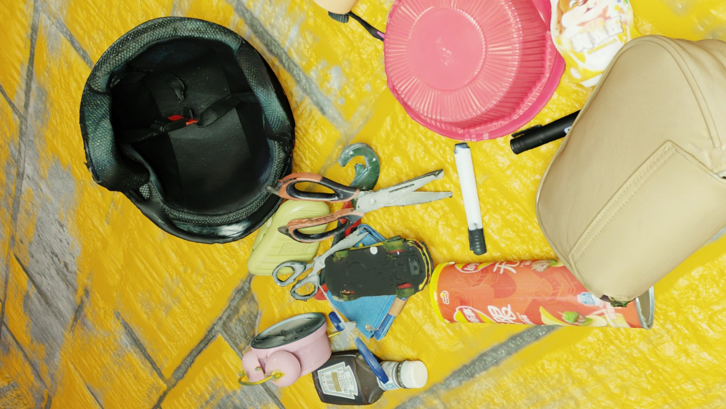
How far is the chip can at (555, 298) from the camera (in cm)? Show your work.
Edges: (429, 288), (654, 295)
Physical span parallel to the image plane ≈ 23.6 cm
Span in the image = sqrt((654 - 429)^2 + (295 - 288)^2) = 225 px
Focal length ≈ 520 px
Depth = focal length * physical span / span in the image = 520 * 23.6 / 225 = 54.5 cm
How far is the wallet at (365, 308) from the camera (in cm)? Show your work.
Edges: (384, 237), (347, 319)
Physical span parallel to the image plane ≈ 12.1 cm
Span in the image = sqrt((384 - 347)^2 + (319 - 237)^2) = 90 px
Depth = focal length * physical span / span in the image = 520 * 12.1 / 90 = 69.9 cm
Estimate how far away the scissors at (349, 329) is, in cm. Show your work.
Edges: (318, 286), (388, 381)
Physical span parallel to the image plane ≈ 15.9 cm
Span in the image = sqrt((388 - 318)^2 + (381 - 286)^2) = 118 px
Depth = focal length * physical span / span in the image = 520 * 15.9 / 118 = 70.1 cm
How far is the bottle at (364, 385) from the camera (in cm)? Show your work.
Edges: (312, 377), (427, 377)
Physical span parallel to the image plane ≈ 16.9 cm
Span in the image = 427 - 312 = 115 px
Depth = focal length * physical span / span in the image = 520 * 16.9 / 115 = 76.4 cm
